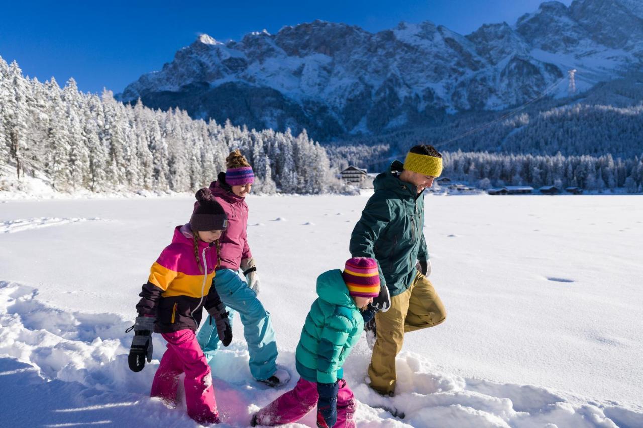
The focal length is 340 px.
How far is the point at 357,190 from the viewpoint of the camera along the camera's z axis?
58688 mm

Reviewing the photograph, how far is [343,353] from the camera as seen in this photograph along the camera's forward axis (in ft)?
6.95

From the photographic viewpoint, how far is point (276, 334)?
11.6 ft

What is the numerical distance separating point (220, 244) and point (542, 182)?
92908mm

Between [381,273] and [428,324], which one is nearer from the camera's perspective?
[381,273]

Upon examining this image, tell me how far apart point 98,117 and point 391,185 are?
165ft

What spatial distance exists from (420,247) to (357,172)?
67901 millimetres

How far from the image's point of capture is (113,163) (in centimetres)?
4041

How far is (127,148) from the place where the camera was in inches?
1687

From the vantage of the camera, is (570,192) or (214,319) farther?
(570,192)

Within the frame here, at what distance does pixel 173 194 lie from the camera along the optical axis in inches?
1794

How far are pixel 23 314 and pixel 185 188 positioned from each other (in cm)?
5004

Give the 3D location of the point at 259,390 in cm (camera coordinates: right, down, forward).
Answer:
(-48, 137, 262)

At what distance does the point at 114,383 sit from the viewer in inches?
103

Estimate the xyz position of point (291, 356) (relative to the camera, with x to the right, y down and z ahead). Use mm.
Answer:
(-275, 1311, 3111)

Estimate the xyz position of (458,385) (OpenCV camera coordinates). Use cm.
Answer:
(107, 133, 263)

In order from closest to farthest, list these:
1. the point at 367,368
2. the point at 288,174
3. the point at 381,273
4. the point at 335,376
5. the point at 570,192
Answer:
the point at 335,376
the point at 381,273
the point at 367,368
the point at 288,174
the point at 570,192

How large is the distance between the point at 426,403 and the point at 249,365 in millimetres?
1432

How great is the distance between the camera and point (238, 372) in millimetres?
2943

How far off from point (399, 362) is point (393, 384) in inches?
11.0

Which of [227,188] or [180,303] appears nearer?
[180,303]

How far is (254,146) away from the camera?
6141cm

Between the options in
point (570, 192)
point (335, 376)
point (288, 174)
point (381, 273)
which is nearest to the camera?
point (335, 376)
